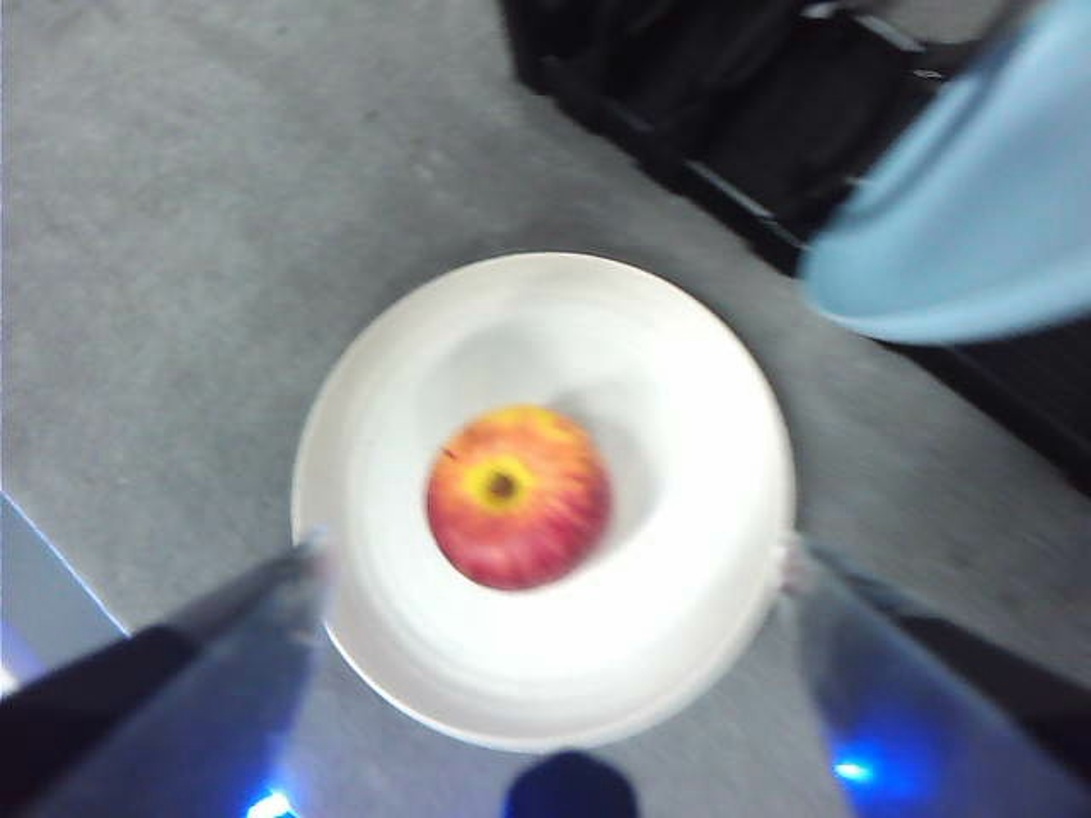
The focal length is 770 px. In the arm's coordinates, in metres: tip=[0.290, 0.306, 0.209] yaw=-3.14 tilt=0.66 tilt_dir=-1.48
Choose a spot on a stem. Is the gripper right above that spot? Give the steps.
Stem: at (502, 484)
Going straight down, the gripper lands at: (585, 600)
Error right in the image ≈ -0.027 m
Error up in the image ≈ 0.037 m
Image right, in the arm's axes = (cos(yaw), sin(yaw)) = (cos(-3.14), sin(-3.14)) = (-1.000, -0.002)
Image up, in the arm's axes = (-sin(yaw), cos(yaw)) = (0.002, -1.000)
Move = error right * image right + error up * image up = -0.027 * (-1.000, -0.002) + 0.037 * (0.002, -1.000) = (0.027, -0.037) m
Goal = tip + move = (0.290, 0.306) + (0.027, -0.037) = (0.317, 0.269) m
Length of the move = sqrt(0.027^2 + (-0.037)^2) = 0.046 m
Lined up (within 0.02 m)? 0.046 >= 0.02, so no
